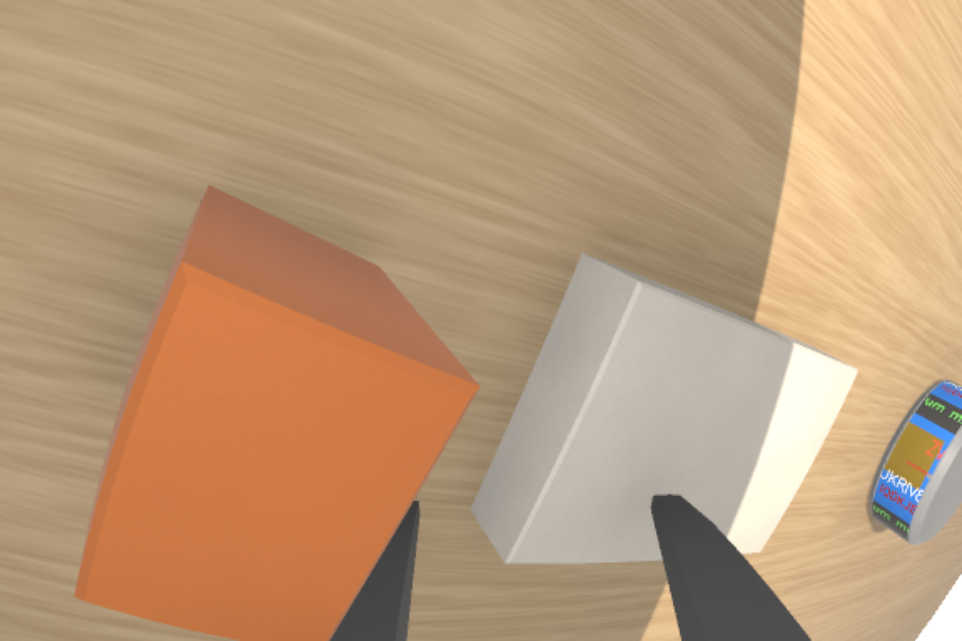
<question>How far to the side of the end effector does the box at x=653, y=424 lie?</question>
<answer>The horizontal offset in the image from the tool tip to the box at x=653, y=424 is 1.0 inches right.</answer>
<question>How far to the side of the end effector does the can at x=932, y=461 lie?</question>
<answer>The horizontal offset in the image from the tool tip to the can at x=932, y=461 is 7.6 inches right.</answer>
<question>How far to the side of the end effector does the block at x=266, y=434 lie?</question>
<answer>The horizontal offset in the image from the tool tip to the block at x=266, y=434 is 1.4 inches left.</answer>
<question>How far to the side of the end effector does the spot at pixel x=817, y=161 lie?</question>
<answer>The horizontal offset in the image from the tool tip to the spot at pixel x=817, y=161 is 3.4 inches right.</answer>
